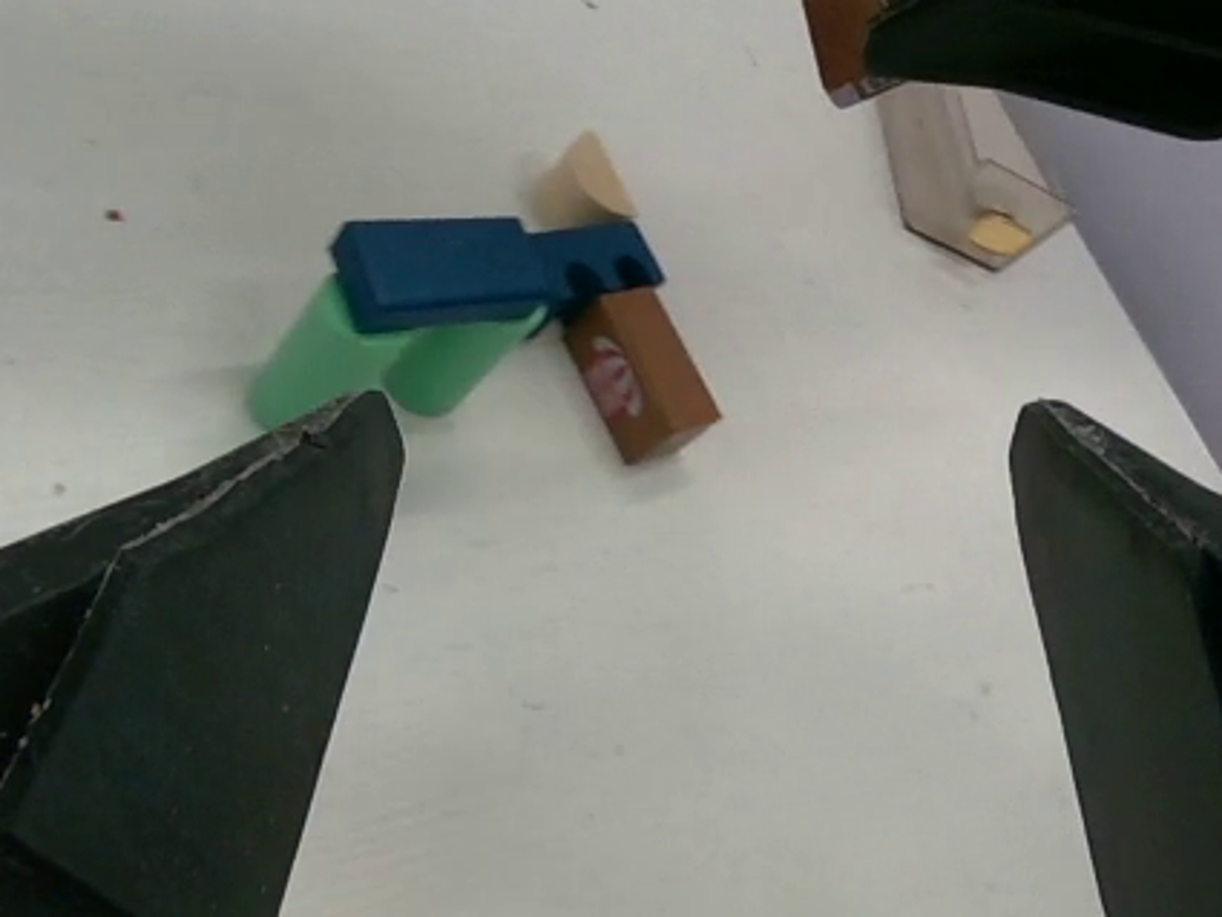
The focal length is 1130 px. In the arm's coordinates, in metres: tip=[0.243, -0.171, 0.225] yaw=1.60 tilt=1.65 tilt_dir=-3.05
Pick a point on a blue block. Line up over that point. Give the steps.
Blue block: at (426, 271)
Where the gripper would land: (173, 860)
Gap right in the picture ≈ -0.004 m
Gap up in the picture ≈ 0.136 m
Picture right, in the arm's axes = (cos(yaw), sin(yaw)) = (cos(1.60), sin(1.60)) = (-0.029, 1.000)
Picture up, in the arm's axes = (-sin(yaw), cos(yaw)) = (-1.000, -0.029)
Move = gap right × picture right + gap up × picture up = -0.004 × (-0.029, 1.000) + 0.136 × (-1.000, -0.029) = (-0.136, -0.008) m
Target = tip + move = (0.243, -0.171) + (-0.136, -0.008) = (0.107, -0.179) m
Length of the move = √((-0.136)² + (-0.008)²) = 0.136 m
Lined up to begin with (within 0.02 m)? 0.136 ≥ 0.02, so no
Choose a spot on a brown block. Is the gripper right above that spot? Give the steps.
Brown block: at (642, 383)
Where the gripper would land: (173, 860)
Gap right in the picture ≈ 0.096 m
Gap up in the picture ≈ 0.178 m
Picture right, in the arm's axes = (cos(yaw), sin(yaw)) = (cos(1.60), sin(1.60)) = (-0.029, 1.000)
Picture up, in the arm's axes = (-sin(yaw), cos(yaw)) = (-1.000, -0.029)
Move = gap right × picture right + gap up × picture up = 0.096 × (-0.029, 1.000) + 0.178 × (-1.000, -0.029) = (-0.181, 0.091) m
Target = tip + move = (0.243, -0.171) + (-0.181, 0.091) = (0.062, -0.080) m
Length of the move = √((-0.181)² + 0.091²) = 0.203 m
Lined up (within 0.02 m)? 0.203 ≥ 0.02, so no
